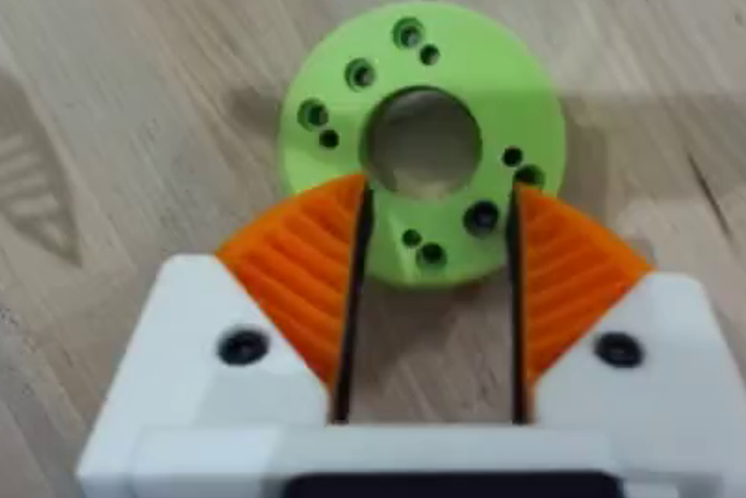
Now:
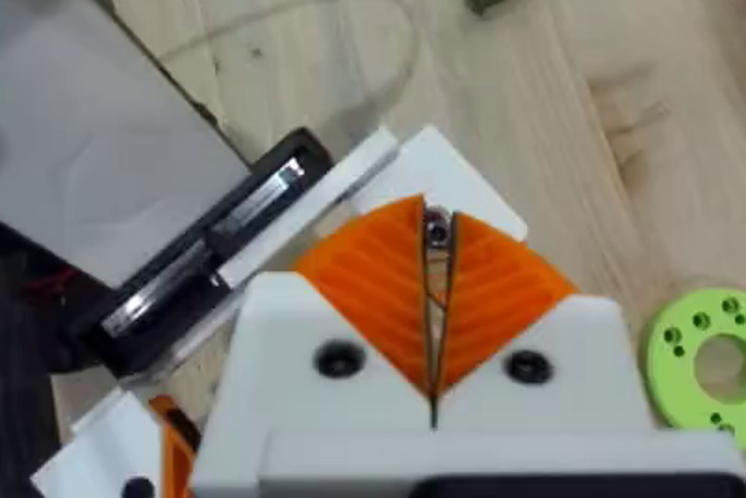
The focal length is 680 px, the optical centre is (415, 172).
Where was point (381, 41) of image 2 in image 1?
out of view
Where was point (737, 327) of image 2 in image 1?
[429, 71]
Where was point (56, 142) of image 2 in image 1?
out of view
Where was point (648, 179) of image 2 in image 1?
out of view
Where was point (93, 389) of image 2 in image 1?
out of view
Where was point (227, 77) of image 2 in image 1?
out of view
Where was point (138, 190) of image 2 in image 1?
out of view
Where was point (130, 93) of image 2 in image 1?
out of view
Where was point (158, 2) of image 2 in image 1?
out of view
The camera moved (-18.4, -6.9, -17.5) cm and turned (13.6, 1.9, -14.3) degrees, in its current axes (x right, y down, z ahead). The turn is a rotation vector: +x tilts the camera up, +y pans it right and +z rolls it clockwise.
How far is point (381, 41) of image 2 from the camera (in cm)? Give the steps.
Match in image 1: out of view, so can't triangulate
Depth ≈ 44.0 cm
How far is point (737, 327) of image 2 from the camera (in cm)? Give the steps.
Match in image 1: (429, 71)
Lens distortion: small
Without the rotation = (429, 71) rotated by (-13.6, -1.9, 14.3) degrees = (411, 235)
Shift in x = 411 - 737 = -326 px
Pixels from centre = 411 - 415 = -4 px
Depth = (focal length × move right - pixels from centre × move ahead) / shift = (680 × (-18.4) - (-4) × (-17.5)) / (-326) = (-12512 - 70) / (-326) = -12582 / (-326) = 38.6 cm
